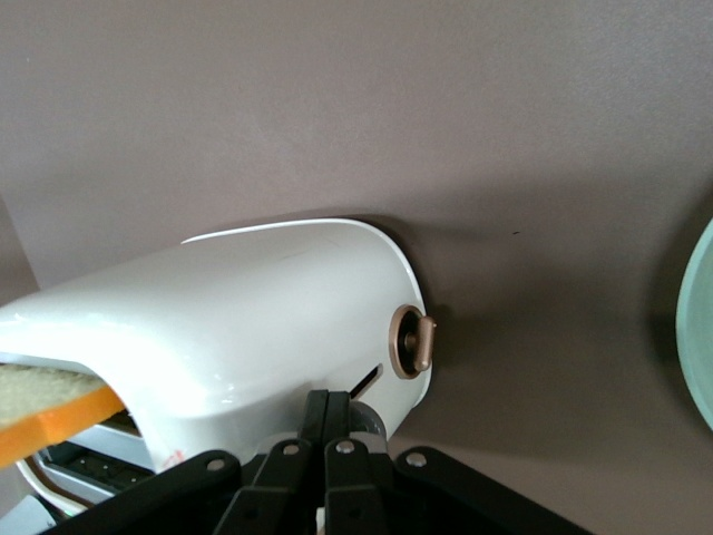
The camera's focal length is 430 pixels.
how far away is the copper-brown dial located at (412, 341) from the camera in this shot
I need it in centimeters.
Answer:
22.5 centimeters or so.
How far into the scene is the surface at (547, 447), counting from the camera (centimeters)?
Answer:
24.9 centimeters or so.
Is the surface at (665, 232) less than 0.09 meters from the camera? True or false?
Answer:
false
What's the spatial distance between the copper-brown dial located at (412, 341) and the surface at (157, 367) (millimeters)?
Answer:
My estimate is 124 millimeters.
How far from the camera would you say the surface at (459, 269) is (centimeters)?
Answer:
About 24.5 centimeters from the camera.
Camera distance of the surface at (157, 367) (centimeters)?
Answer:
Depth: 14.7 centimeters.
